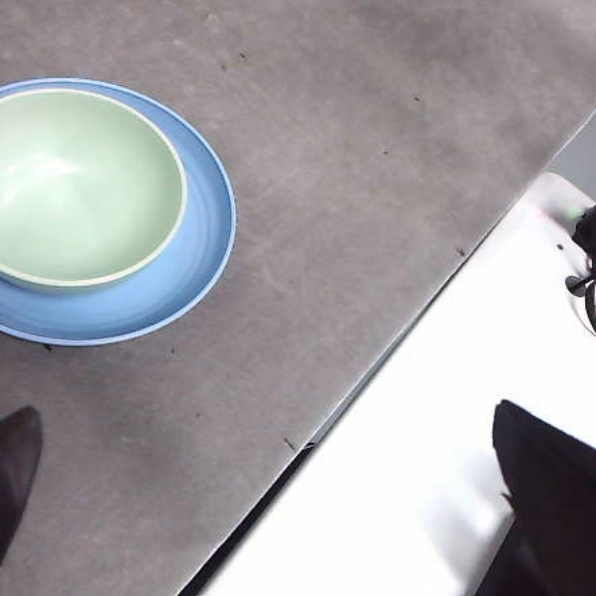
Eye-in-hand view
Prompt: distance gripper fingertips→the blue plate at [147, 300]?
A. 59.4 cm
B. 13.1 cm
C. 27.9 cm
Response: C

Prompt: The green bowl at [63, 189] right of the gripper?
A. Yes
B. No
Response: B

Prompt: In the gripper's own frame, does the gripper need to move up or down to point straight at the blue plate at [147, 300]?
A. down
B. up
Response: A

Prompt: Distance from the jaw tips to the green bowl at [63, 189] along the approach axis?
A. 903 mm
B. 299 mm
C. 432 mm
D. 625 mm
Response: B

